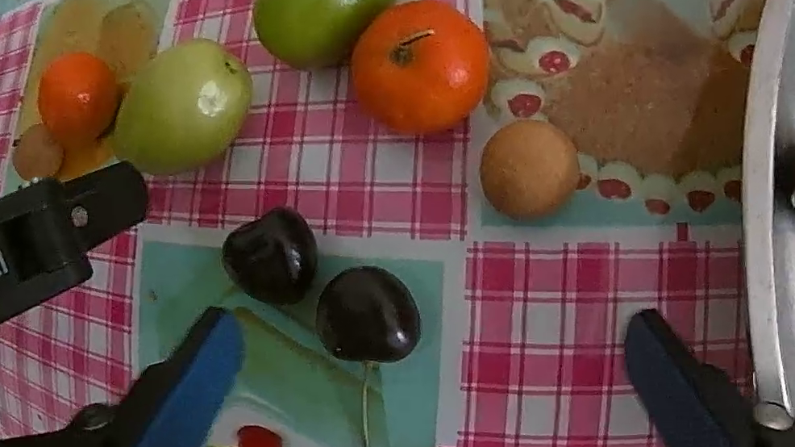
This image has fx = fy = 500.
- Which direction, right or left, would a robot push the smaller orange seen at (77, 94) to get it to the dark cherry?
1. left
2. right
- 2
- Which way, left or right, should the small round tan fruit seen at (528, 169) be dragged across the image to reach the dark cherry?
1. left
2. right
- 1
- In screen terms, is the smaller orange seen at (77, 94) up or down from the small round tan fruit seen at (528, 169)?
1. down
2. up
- 2
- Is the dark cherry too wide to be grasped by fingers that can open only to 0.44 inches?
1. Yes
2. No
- 1
